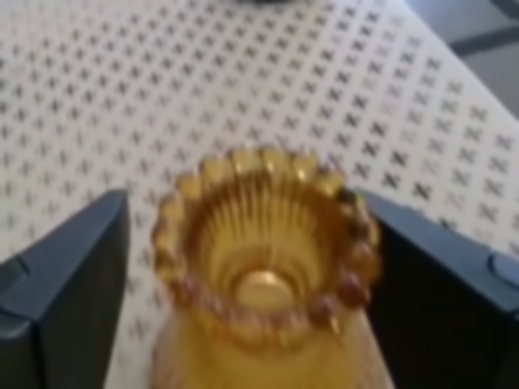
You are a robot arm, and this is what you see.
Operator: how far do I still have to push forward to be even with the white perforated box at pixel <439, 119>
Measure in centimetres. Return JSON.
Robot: {"result_cm": 10}
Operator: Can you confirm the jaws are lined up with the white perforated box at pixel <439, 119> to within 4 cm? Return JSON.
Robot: {"result": false}
